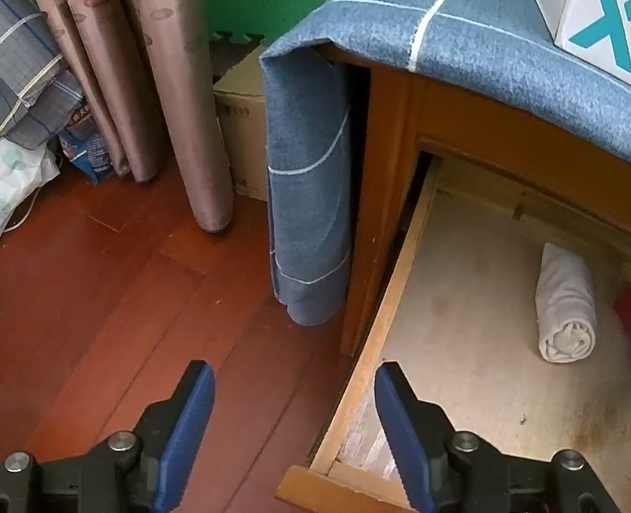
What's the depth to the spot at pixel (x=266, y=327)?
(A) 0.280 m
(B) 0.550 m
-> (B)
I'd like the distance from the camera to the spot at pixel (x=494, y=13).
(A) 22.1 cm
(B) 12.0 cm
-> (B)
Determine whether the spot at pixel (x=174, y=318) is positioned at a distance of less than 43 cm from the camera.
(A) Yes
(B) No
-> (B)
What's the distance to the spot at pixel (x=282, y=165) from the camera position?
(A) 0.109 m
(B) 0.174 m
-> (B)
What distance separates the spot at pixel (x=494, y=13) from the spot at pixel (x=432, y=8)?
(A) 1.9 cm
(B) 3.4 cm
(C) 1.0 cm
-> (B)
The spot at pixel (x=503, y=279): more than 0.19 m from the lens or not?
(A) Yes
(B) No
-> (A)
